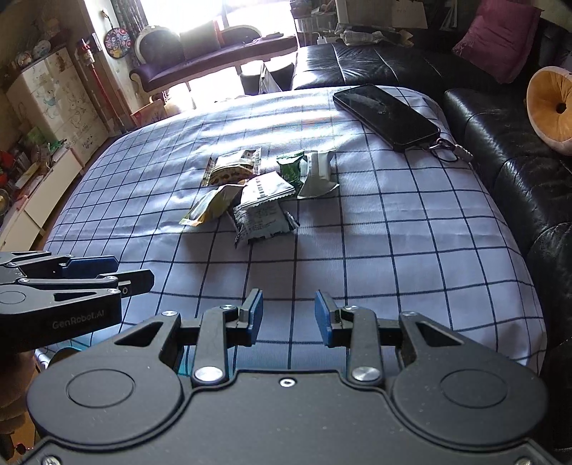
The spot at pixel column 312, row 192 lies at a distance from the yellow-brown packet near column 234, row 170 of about 9.8 cm.
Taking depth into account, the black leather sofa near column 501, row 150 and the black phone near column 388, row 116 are 62.1 cm apart.
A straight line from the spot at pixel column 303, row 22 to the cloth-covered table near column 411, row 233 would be 239.7 cm long.
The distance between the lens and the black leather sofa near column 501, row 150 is 60.8 cm.
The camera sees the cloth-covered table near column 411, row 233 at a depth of 21.8 cm.
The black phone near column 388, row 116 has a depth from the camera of 31.1 cm.
